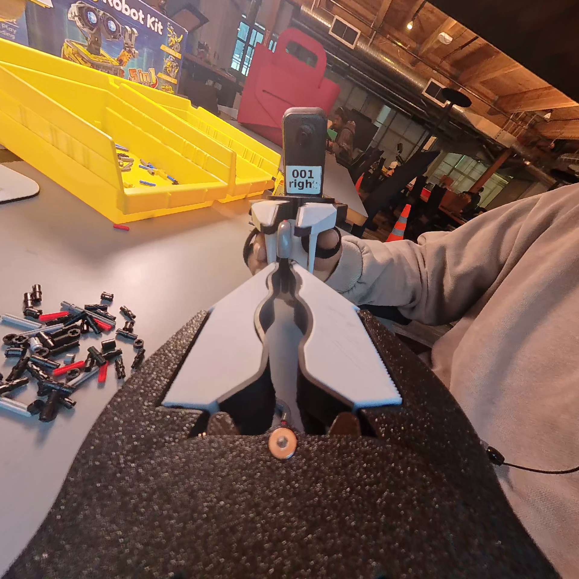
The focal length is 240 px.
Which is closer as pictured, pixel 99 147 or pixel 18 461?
pixel 18 461

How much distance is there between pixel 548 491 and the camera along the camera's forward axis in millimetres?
176

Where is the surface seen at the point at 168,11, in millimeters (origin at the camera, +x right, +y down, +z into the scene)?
(-976, -2247, 1964)

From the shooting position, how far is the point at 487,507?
47 mm

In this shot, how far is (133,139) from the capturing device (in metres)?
0.458

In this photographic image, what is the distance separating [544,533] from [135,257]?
41.8 centimetres

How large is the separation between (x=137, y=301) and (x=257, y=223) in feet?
0.505

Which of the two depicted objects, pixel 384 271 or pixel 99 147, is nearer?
pixel 99 147

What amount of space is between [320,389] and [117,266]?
272mm

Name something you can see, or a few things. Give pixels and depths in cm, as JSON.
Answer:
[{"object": "grey table", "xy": [162, 269], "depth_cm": 28.1}]

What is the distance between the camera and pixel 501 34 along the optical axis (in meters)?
2.774

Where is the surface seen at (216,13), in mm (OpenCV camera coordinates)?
(-1122, -4260, 3744)

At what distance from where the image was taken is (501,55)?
392.7 cm

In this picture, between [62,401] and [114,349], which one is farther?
[114,349]

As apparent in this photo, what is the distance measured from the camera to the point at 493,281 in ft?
1.059

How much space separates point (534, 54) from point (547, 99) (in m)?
2.035

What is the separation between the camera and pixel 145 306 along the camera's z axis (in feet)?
0.769

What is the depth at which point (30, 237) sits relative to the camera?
0.772ft
